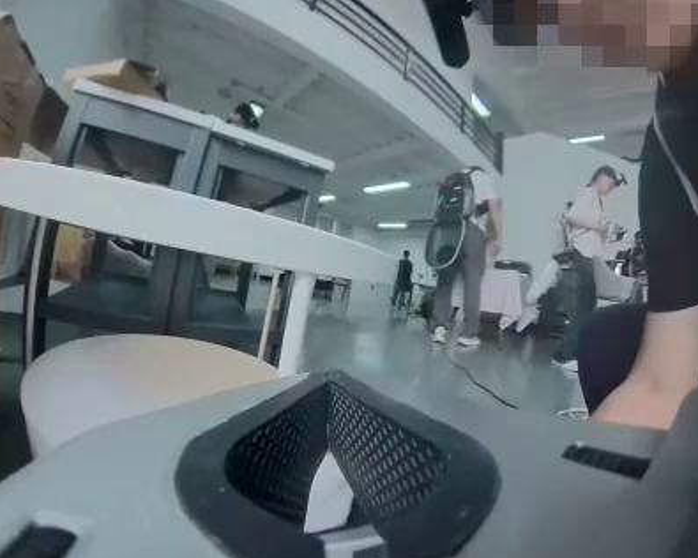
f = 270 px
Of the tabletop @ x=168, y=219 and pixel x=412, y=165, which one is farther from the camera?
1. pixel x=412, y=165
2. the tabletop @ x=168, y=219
1
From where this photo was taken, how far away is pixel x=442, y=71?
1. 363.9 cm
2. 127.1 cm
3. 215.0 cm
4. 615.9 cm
1
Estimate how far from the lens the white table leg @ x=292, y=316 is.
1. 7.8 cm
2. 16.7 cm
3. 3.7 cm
2
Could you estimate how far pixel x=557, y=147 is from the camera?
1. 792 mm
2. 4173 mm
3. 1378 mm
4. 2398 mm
2
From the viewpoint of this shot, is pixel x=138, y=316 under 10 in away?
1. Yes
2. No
2
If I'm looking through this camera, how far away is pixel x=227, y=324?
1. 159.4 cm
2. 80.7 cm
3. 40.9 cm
2
